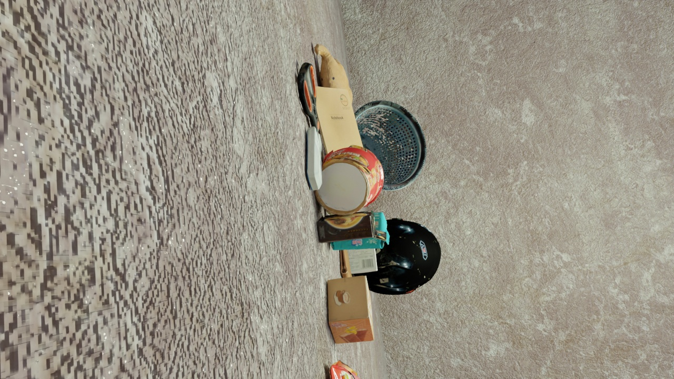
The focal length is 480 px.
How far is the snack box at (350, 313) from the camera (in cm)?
93.6
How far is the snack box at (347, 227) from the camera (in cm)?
95.2
